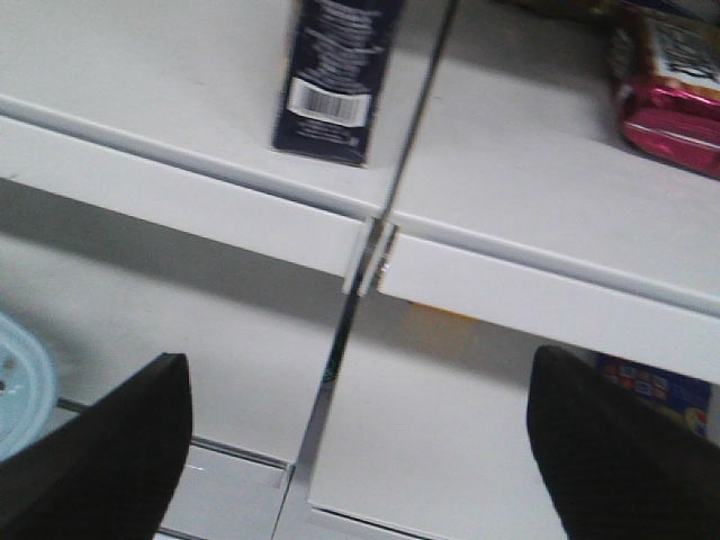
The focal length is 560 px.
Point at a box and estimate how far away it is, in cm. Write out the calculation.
Pixel: (332, 73)
Edge pixels: (289, 63), (381, 84)
Span in the image = sqrt((381 - 289)^2 + (84 - 63)^2) = 94 px
Real span ≈ 3.6 cm
Depth = focal length * real span / span in the image = 560 * 3.6 / 94 = 21.4 cm
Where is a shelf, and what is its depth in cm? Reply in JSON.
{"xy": [147, 91], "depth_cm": 25.9}
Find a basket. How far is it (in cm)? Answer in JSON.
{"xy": [23, 384], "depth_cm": 36.5}
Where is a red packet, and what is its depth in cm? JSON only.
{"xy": [669, 91], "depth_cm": 25.7}
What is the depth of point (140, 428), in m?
0.094
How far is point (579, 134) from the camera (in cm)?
29.6
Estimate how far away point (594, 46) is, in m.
0.375
